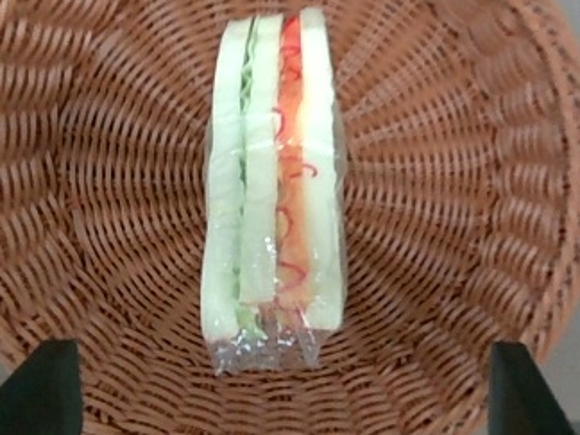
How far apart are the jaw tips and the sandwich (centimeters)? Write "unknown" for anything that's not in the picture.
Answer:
9.5 centimeters in a straight line.
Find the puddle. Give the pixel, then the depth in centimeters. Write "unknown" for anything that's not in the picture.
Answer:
unknown
